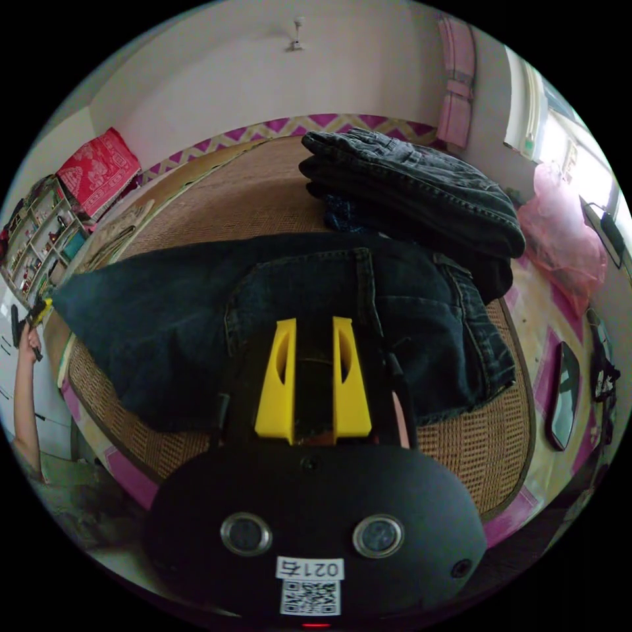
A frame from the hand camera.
farther one between pixel (201, 267) and pixel (273, 229): pixel (273, 229)
closer: pixel (288, 155) or pixel (363, 222): pixel (363, 222)
Euclidean pixel (273, 229)–pixel (201, 267): 15.8 centimeters
depth of pixel (208, 296): 25.7 centimeters
pixel (222, 269) camera depth: 28.4 centimeters
pixel (179, 249) depth (from camera): 33.9 centimeters
pixel (208, 296) ↔ pixel (179, 249) distance: 21.1 centimeters
